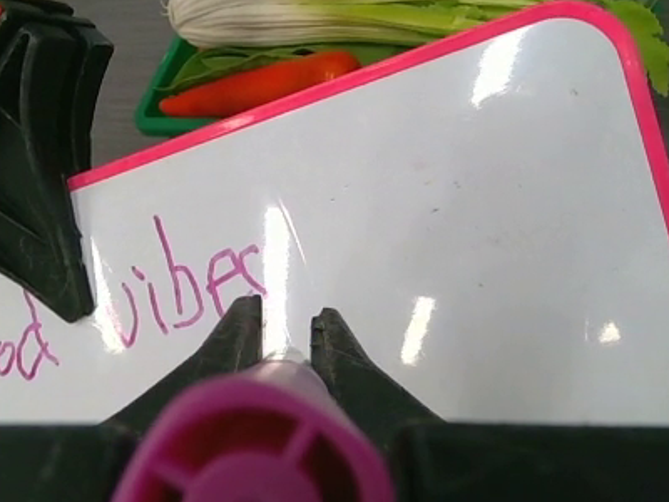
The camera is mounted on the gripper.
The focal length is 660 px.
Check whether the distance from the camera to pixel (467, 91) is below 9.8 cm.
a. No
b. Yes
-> a
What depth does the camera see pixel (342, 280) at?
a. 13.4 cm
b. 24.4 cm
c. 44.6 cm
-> b
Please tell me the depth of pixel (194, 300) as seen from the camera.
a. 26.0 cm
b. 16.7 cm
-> a
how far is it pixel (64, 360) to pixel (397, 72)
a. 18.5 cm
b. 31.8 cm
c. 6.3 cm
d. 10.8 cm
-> a
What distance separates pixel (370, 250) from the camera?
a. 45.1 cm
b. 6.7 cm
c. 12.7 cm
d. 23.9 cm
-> d
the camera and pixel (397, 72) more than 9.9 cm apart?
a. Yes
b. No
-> a
